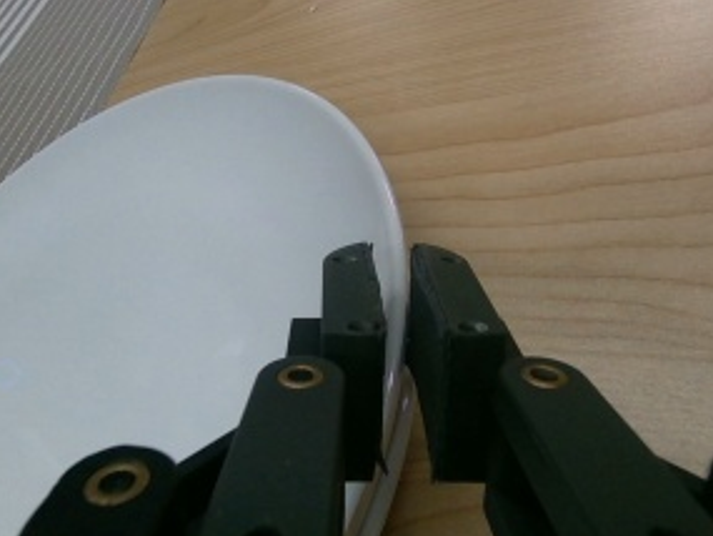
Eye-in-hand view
farther from camera: the top white plate at pixel (106, 334) or the spot at pixel (331, 334)?
top white plate at pixel (106, 334)
How much more remote from the camera is the spot at pixel (88, 156) than the spot at pixel (509, 66)? (in millimeters) A rough figure will do. Digits only.
27
How far does the camera sit from the spot at pixel (441, 447)? (in millimeters) A rough figure will do. Digits only.
77
Find the depth of the spot at pixel (353, 36). (in millimeters) A rough figure will do. Digits only.
219
